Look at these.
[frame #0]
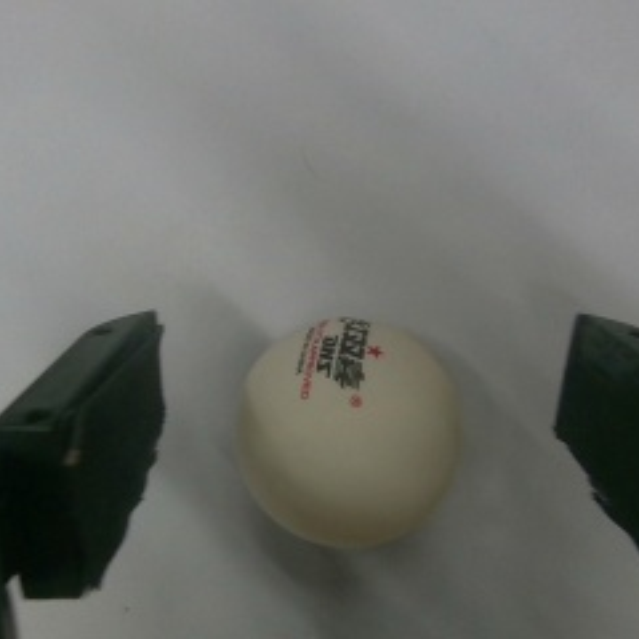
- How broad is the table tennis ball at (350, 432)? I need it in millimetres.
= 36
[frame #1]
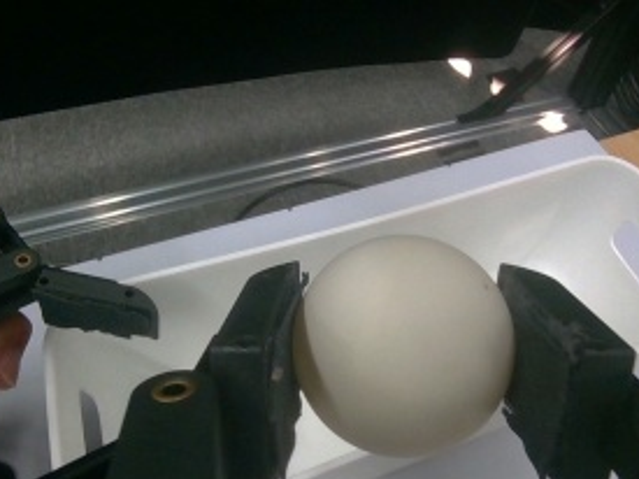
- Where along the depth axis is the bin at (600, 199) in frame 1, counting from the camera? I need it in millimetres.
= 270
